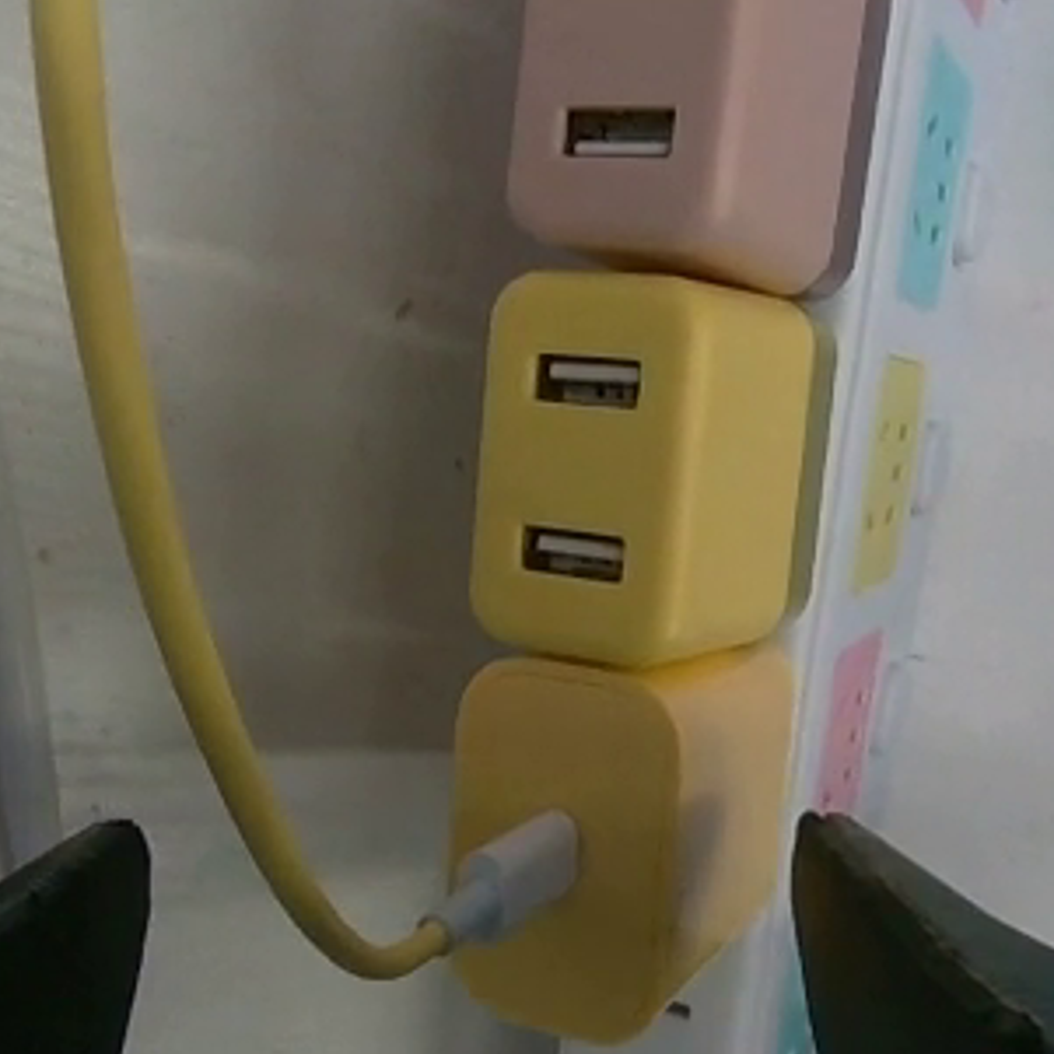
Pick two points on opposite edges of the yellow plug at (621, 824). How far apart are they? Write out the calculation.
Physical size ≈ 4.1 cm
Opposite edges: (621, 674), (621, 1041)
Size in the image = 1041 − 674 = 367 px
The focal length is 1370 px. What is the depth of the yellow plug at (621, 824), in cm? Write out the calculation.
Distance = focal length × physical size / size in the image = 1370 × 4.1 / 367 = 15.3 cm
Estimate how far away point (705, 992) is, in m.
0.186
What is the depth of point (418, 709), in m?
0.207
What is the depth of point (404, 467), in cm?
19.6
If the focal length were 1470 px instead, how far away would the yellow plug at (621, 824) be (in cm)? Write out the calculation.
Distance = focal length × physical size / size in the image = 1470 × 4.1 / 367 = 16.4 cm
